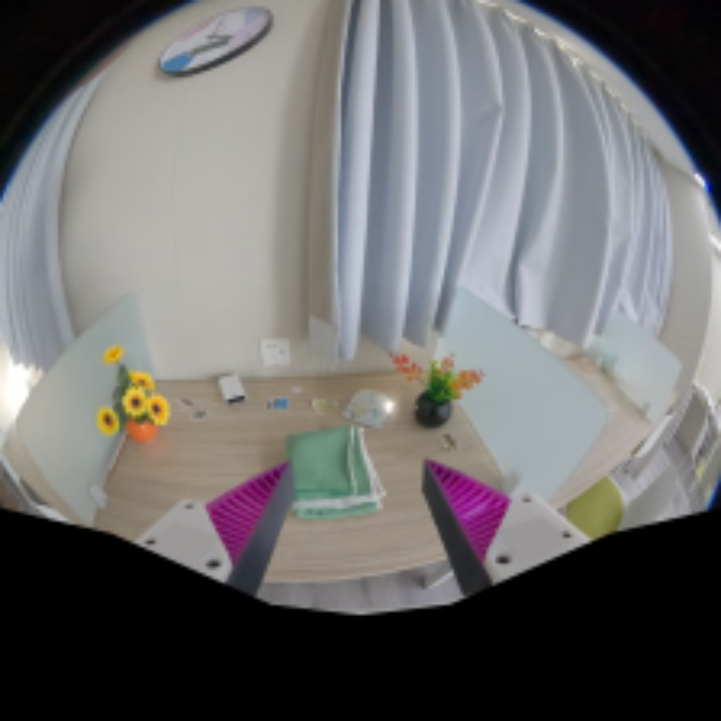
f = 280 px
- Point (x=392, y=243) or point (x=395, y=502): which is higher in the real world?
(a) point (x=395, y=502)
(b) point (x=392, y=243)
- b
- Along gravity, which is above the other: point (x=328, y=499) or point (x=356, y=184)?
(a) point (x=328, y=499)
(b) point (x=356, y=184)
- b
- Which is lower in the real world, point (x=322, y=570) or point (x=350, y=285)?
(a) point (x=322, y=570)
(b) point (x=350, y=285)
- a
